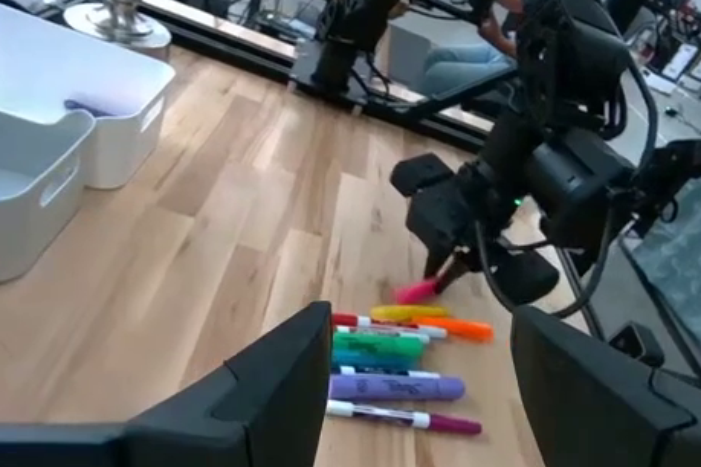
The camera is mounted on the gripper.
**Is the yellow highlighter within a radius of 0.7 meters around the gripper fingertips?**
yes

**vertical offset, wrist-cam image, gripper line to the purple marker at [350, 386]
Measure in meters. Number only. Count up as positive.**
-0.175

**Sideways, where's the thick highlighter-type marker at [381, 345] compared to the fingertips (meters)? Number only. Positive means right.**
-0.016

**gripper to the purple marker at [350, 386]: go left or go right?**
left

